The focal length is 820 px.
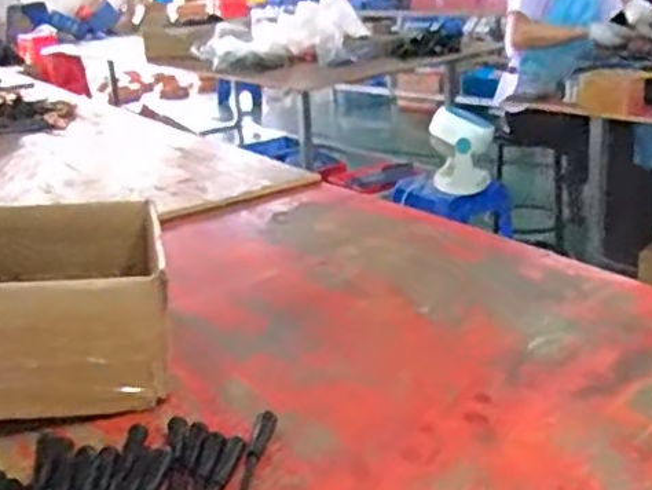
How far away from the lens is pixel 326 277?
1380 millimetres

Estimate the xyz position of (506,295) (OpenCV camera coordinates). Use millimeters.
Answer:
(274, 76, 1264)

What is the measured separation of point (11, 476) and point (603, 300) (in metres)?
0.874

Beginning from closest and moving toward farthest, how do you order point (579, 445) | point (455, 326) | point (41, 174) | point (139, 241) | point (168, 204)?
point (579, 445)
point (455, 326)
point (139, 241)
point (168, 204)
point (41, 174)

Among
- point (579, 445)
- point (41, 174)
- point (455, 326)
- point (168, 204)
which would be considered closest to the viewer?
point (579, 445)

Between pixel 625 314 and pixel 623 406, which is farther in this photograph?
pixel 625 314

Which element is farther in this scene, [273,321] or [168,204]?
[168,204]

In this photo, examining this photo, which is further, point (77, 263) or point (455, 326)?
point (77, 263)

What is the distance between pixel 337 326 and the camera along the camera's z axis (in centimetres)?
122.1

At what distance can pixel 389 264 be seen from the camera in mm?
1382

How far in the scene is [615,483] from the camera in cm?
83.0

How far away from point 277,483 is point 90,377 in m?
0.279

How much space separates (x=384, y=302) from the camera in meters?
1.275

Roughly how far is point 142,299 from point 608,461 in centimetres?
54.5

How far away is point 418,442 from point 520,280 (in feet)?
1.612

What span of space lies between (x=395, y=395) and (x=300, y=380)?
0.428 feet

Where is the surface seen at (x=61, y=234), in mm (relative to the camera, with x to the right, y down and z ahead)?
(-426, -16, 1298)

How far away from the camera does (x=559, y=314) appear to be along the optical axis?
1.224 meters

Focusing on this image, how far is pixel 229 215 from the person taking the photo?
71.62 inches

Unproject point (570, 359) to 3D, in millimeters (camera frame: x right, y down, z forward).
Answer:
(314, 148, 1080)

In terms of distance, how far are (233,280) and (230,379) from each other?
1.104 feet

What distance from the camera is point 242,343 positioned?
1.168 m

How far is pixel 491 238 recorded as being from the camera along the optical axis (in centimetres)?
149.3
